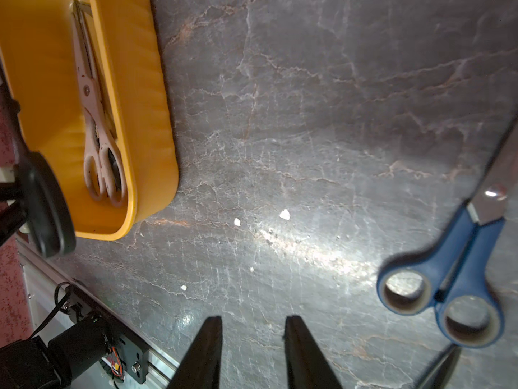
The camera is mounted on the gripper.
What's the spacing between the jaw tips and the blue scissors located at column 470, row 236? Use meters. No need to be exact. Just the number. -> 0.14
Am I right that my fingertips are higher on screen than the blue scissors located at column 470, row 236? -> no
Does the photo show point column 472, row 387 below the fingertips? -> yes
